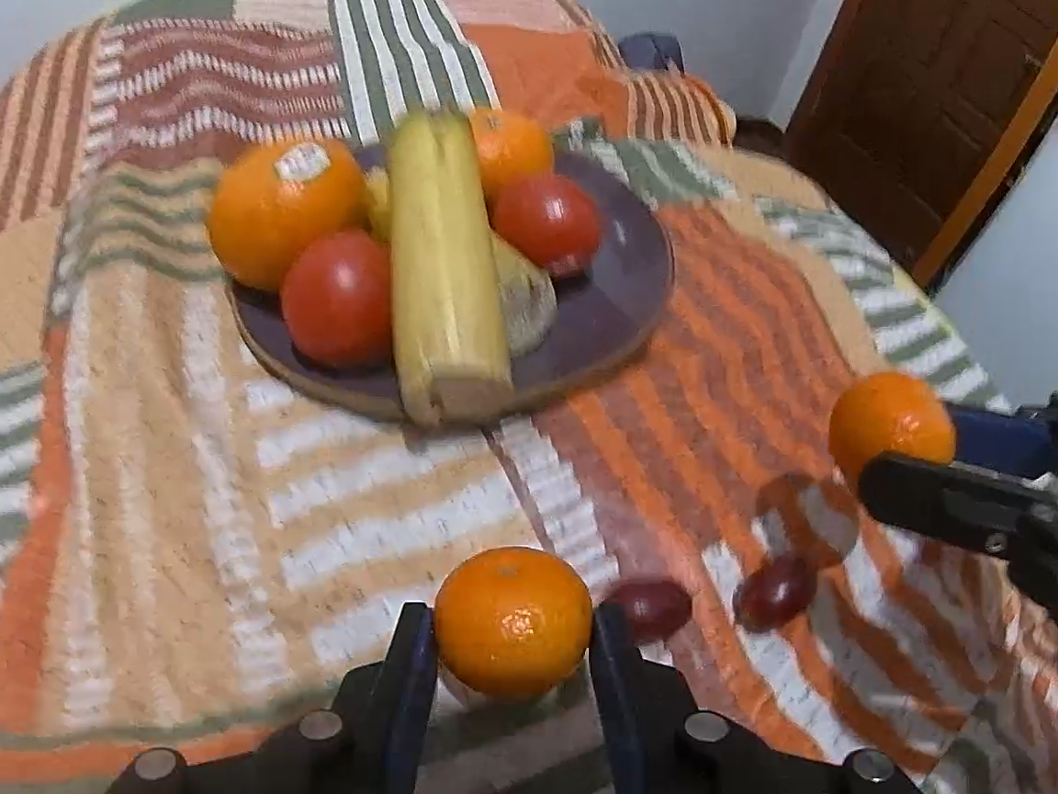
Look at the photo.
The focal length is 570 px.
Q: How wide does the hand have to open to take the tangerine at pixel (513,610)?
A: 31 mm.
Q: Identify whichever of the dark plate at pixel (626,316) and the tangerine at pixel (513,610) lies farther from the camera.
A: The dark plate.
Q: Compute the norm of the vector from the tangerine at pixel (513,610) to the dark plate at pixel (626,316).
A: 145 mm.
